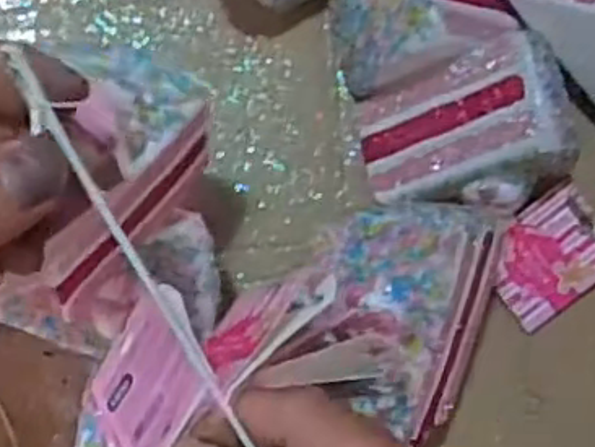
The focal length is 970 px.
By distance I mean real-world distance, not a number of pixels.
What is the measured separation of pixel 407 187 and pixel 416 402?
108 mm

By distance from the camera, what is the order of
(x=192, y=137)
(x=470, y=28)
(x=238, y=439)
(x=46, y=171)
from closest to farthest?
(x=46, y=171) → (x=238, y=439) → (x=192, y=137) → (x=470, y=28)

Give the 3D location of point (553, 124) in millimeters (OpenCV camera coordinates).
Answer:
(102, -39, 395)

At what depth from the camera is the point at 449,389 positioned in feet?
1.274

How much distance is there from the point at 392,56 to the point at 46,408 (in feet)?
0.697

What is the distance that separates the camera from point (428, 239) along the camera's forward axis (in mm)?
348

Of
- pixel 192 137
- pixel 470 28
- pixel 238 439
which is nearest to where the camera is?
pixel 238 439

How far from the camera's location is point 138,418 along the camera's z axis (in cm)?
31.1

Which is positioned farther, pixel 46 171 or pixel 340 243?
pixel 340 243

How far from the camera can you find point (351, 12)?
0.430 m

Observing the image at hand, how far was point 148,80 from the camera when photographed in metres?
0.342

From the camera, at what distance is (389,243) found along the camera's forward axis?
35.7cm

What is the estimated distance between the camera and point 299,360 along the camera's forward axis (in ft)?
1.005

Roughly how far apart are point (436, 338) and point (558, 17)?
0.160 m

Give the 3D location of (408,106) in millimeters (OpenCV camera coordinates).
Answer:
(48, -50, 432)

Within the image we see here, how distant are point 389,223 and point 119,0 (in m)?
0.182

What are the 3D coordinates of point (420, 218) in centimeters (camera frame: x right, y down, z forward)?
(4.4, -0.1, 35.2)

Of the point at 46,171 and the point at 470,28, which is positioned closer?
the point at 46,171

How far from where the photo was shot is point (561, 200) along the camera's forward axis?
0.440 meters

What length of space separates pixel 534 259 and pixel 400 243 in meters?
0.110

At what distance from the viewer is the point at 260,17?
456 mm

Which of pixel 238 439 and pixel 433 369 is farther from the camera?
pixel 433 369

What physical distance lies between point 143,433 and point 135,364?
26mm
